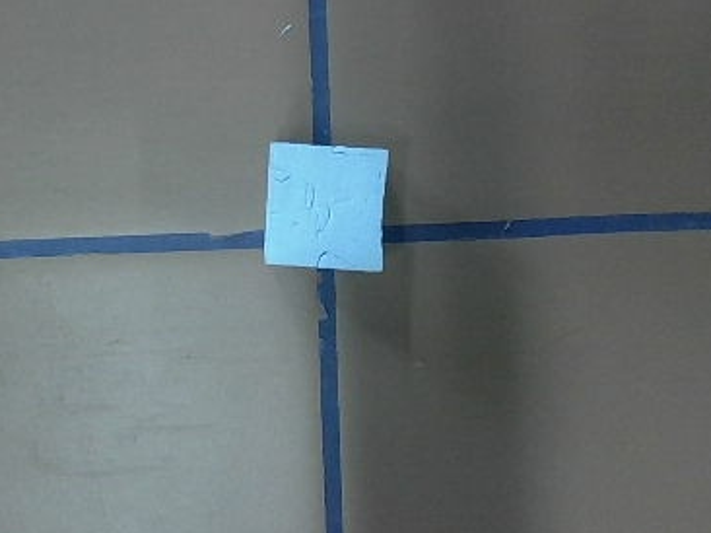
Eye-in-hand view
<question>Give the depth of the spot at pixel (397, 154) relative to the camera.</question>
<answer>about 0.500 meters</answer>
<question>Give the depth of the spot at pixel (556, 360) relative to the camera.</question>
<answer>about 0.517 meters</answer>
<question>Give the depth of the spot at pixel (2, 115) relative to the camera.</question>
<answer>about 0.482 meters</answer>
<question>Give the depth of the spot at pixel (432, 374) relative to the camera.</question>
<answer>about 0.513 meters</answer>
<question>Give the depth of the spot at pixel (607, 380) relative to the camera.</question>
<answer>about 0.520 meters</answer>
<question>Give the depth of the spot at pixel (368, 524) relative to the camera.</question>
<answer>about 0.519 meters</answer>
